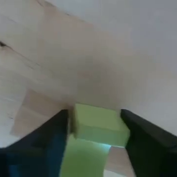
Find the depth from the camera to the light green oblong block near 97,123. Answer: Estimated at 83mm.
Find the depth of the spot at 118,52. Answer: Estimated at 105mm.
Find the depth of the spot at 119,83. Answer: Estimated at 111mm.
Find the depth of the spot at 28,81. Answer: Estimated at 101mm.
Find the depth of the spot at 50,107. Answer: Estimated at 109mm.
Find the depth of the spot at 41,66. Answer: Estimated at 100mm.
